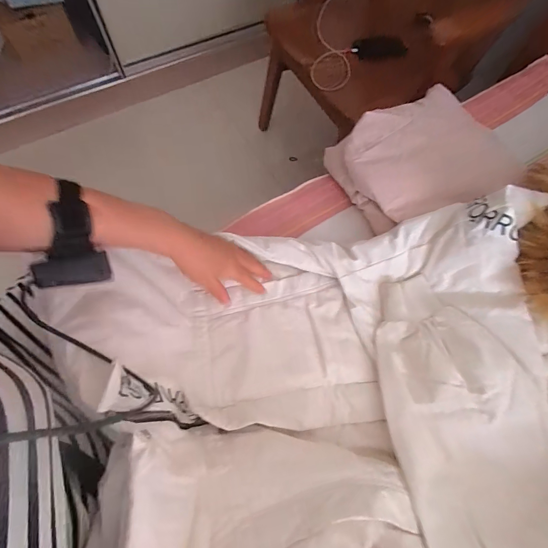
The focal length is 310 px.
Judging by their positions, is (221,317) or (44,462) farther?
(221,317)

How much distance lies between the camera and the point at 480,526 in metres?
0.39

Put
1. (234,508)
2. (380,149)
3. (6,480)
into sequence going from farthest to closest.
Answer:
(380,149), (234,508), (6,480)

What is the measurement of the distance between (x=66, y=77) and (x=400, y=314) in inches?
57.58

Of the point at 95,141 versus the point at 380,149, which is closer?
the point at 380,149

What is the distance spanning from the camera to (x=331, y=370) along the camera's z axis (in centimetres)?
45.2

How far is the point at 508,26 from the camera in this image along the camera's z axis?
77.1 cm

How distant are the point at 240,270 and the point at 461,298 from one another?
0.34 meters

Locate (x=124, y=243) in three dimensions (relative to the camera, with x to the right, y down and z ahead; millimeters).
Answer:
(-174, -35, 366)

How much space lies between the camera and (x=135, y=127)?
1361mm

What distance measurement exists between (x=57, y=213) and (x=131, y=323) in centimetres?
15.3

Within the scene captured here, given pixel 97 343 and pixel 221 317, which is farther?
pixel 221 317

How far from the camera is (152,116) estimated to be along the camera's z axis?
137.1cm

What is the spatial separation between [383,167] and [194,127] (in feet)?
3.91

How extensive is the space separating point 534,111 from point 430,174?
405 mm

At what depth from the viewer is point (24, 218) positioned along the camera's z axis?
11.31 inches

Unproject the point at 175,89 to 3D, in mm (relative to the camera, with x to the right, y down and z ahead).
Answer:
(-425, -794, 1355)

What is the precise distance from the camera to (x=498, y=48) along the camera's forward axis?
84.3 cm

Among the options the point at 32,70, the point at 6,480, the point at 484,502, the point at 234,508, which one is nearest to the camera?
the point at 6,480

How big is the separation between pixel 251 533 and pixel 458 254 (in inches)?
16.88

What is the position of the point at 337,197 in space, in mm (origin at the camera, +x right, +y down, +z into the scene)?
(121, -147, 599)

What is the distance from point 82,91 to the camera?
1.24 m

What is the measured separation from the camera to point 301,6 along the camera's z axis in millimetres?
998
